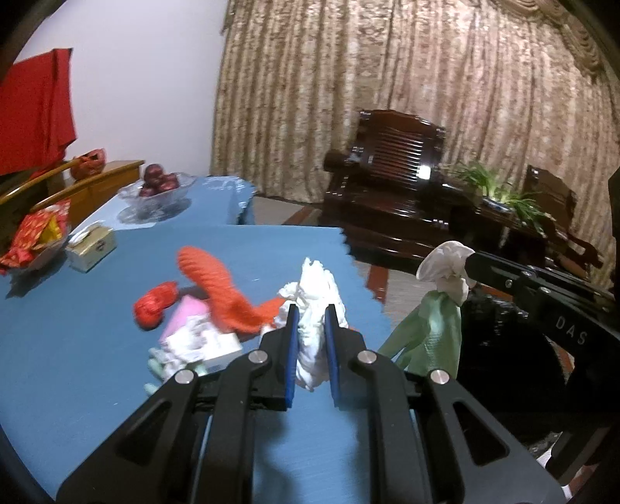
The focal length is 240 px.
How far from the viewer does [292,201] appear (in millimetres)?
2380

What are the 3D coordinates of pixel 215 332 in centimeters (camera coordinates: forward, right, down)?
(26.7, -12.0, 9.7)

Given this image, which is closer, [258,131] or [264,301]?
[264,301]

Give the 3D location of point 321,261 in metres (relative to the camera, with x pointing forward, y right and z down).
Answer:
(0.496, 0.019, 0.014)

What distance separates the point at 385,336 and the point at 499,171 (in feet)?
7.012

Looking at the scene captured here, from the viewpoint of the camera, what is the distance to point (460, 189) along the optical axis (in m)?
1.106

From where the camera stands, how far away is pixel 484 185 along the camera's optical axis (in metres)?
1.363

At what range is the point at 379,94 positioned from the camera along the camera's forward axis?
1627mm

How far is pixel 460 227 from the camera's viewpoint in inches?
60.48

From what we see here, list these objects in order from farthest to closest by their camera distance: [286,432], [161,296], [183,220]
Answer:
1. [183,220]
2. [161,296]
3. [286,432]

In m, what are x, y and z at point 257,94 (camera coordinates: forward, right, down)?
(1.950, -0.544, -1.594)

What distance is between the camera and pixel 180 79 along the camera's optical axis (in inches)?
58.59

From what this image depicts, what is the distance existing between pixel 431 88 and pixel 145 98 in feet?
7.759

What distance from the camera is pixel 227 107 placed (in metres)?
2.100

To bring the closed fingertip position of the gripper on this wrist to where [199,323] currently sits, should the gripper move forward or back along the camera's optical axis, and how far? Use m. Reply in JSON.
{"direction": "forward", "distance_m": 0.105}

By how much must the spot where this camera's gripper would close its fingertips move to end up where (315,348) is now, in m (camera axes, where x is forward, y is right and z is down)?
(-0.011, 0.002, 0.015)

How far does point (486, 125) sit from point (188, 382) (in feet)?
7.680

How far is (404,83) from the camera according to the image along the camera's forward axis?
150.7 cm

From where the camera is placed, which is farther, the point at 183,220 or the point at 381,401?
the point at 183,220

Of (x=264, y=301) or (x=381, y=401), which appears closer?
(x=381, y=401)

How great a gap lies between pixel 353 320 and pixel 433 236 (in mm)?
1145

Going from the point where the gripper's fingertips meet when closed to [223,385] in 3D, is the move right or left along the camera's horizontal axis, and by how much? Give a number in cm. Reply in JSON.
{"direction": "left", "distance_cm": 2.7}

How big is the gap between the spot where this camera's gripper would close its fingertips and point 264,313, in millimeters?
208

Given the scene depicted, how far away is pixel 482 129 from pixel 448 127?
0.329 meters

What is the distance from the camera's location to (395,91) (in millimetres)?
1563

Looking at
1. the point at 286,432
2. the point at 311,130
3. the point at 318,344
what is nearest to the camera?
the point at 318,344

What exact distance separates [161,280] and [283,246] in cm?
27.0
